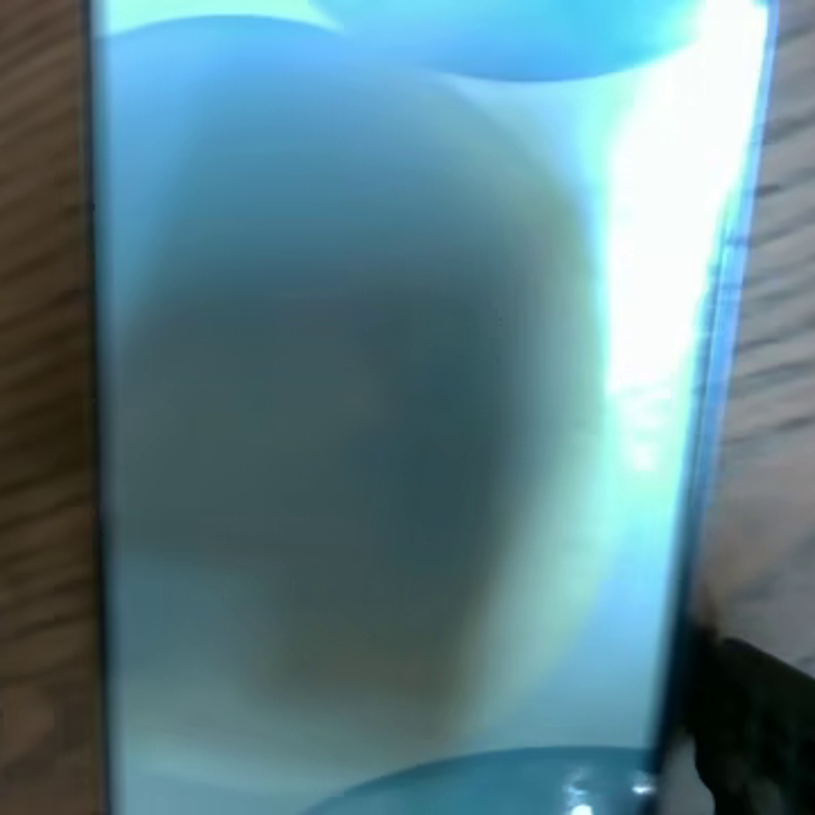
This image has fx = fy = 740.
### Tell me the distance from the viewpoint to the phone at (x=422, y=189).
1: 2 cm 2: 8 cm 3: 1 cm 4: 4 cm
2: 8 cm

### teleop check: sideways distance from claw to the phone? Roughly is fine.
right 1 cm

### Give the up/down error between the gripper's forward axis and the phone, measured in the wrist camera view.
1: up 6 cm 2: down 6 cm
1: up 6 cm

